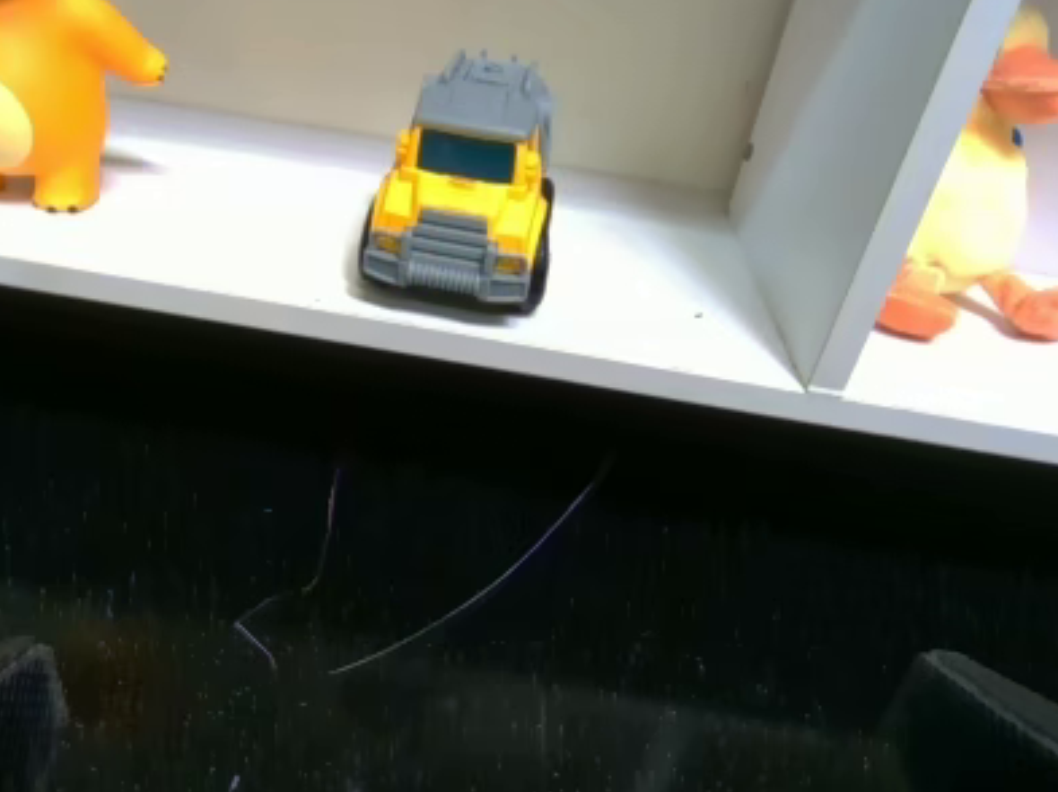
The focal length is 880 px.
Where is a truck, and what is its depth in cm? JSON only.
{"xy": [459, 179], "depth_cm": 28.6}
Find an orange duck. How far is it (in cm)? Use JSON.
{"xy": [17, 74], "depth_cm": 29.6}
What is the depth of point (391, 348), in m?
0.306
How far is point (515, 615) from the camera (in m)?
0.323
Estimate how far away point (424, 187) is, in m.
0.285
